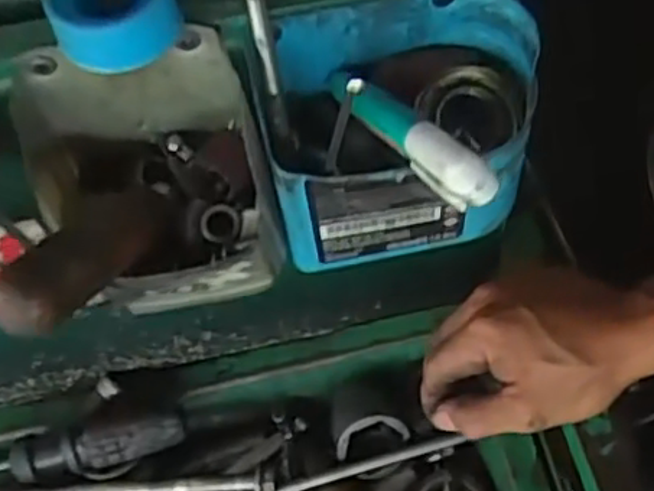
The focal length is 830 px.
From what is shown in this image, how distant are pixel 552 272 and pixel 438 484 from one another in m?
0.166

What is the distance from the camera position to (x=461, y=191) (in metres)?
0.276

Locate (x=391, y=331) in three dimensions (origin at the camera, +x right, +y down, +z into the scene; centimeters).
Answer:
(4.7, 6.0, 58.1)

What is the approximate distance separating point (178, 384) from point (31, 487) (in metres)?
0.107

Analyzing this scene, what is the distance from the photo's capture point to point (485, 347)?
44.0 cm

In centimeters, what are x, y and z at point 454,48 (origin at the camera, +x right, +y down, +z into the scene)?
(5.5, -8.4, 34.7)

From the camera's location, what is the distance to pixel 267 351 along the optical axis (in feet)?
1.902

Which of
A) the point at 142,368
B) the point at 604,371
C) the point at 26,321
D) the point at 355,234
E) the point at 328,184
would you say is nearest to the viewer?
the point at 26,321

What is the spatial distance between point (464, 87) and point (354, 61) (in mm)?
48

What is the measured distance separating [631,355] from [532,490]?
12.7 cm

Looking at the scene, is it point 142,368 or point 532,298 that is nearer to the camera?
point 532,298

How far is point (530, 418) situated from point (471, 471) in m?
0.140

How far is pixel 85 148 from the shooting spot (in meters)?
0.366

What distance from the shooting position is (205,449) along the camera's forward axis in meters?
0.586

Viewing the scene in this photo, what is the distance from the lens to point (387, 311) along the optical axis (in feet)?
1.887

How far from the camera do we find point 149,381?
56.7cm

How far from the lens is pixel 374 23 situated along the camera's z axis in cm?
32.9

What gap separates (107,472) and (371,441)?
0.565ft

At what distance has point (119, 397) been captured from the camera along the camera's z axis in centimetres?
55.7

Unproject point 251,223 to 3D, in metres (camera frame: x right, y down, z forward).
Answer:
(-0.030, -0.009, 0.344)

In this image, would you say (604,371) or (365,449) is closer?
(604,371)

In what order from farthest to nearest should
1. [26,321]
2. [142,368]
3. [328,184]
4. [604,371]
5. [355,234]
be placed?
1. [142,368]
2. [604,371]
3. [355,234]
4. [328,184]
5. [26,321]

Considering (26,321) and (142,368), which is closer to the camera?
(26,321)
